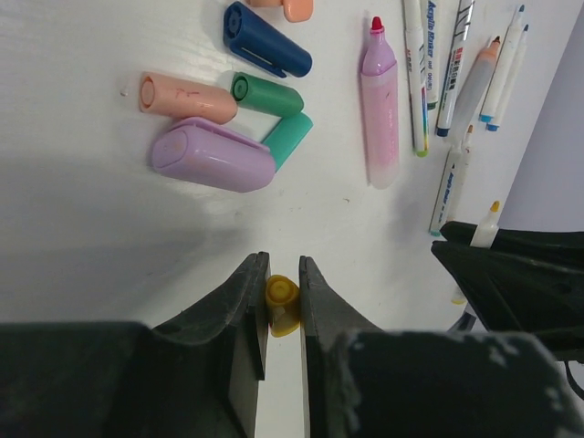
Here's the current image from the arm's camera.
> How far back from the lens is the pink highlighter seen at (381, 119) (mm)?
202
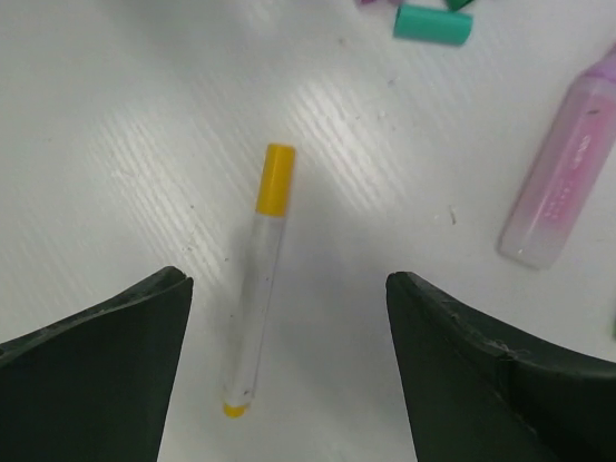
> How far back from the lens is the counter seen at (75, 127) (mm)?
191
